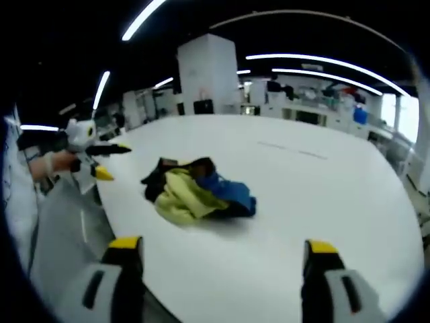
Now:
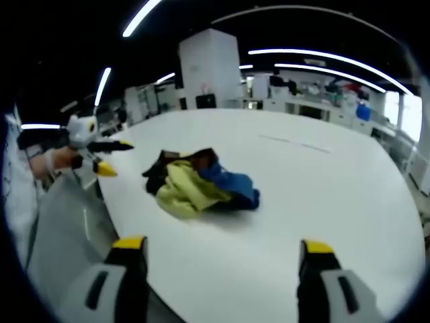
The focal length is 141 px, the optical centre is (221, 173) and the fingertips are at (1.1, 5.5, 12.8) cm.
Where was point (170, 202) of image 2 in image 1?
[169, 209]
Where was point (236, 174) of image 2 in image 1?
[233, 183]
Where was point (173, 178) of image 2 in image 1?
[171, 186]
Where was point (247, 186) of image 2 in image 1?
[244, 194]
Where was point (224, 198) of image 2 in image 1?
[221, 206]
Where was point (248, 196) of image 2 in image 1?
[245, 204]
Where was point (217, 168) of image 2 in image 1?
[215, 177]
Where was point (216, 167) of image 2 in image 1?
[214, 176]
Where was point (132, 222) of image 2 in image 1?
[129, 227]
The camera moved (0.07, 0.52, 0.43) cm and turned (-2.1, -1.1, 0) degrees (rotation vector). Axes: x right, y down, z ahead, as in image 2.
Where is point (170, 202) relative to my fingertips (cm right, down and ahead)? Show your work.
In image 1: (169, 209)
Lens distortion: small
Corrected for the turn = (169, 209) rotated by (2.1, 1.1, 0) degrees = (172, 203)
Disparity in x = 172 - 170 = 2 px, too small to triangulate
Estimated depth: about 25.2 cm
Right of the camera: about -9.5 cm
Down from the camera: about 5.4 cm
From the fingertips = (right, down, depth) - fingertips = (-9.5, 5.4, 25.2) - (1.1, 5.5, 12.8) = (-10.6, -0.1, 12.4) cm
Between the fingers? no
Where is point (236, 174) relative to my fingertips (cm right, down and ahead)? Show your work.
In image 1: (233, 183)
Lens distortion: small
Corrected for the turn = (233, 183) rotated by (2.1, 1.1, 0) degrees = (236, 178)
Disparity in y = 178 - 174 = 4 px, too small to triangulate
Estimated depth: about 23.6 cm
Right of the camera = (x - centre x) * depth / focal length = (236 - 221) * 23.6 / 141 = 2.5 cm
Down from the camera = (y - centre y) * depth / focal length = (174 - 173) * 23.6 / 141 = 0.2 cm
From the fingertips = (right, down, depth) - fingertips = (2.5, 0.2, 23.6) - (1.1, 5.5, 12.8) = (1.4, -5.3, 10.8) cm
Between the fingers? no
